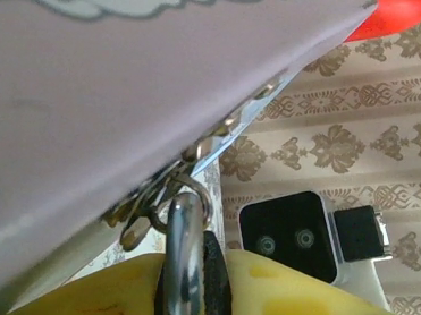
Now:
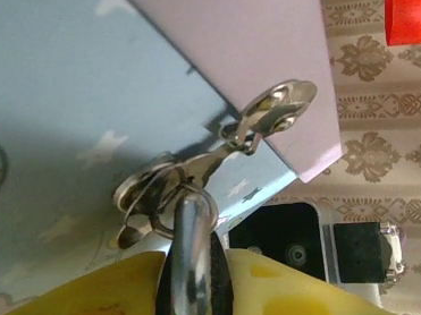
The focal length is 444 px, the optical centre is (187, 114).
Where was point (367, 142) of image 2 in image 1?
[332, 135]
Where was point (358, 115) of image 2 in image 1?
[322, 109]
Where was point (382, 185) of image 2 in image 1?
[351, 175]
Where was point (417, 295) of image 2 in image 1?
[391, 277]
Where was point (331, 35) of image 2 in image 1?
hidden
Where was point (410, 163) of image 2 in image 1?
[374, 152]
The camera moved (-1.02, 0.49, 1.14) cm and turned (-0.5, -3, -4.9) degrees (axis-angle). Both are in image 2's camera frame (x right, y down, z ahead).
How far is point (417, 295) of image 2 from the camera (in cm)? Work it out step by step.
In image 1: (391, 277)
Lens distortion: small
Corrected for the turn = (391, 277) rotated by (0.5, 3, 4.9) degrees = (404, 295)
Shift in x = 404 - 417 = -13 px
Pixels from centre = 404 - 187 = 217 px
Depth = (focal length · move right - pixels from centre · move ahead) / shift = (444 · (-1.02) - 217 · 1.14) / (-13) = (-452.88 - 247.38) / (-13) = -700.26 / (-13) = 53.9 cm
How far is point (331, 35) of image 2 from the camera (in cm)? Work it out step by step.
In image 1: hidden, so can't triangulate
Estimated depth ≈ 65.0 cm
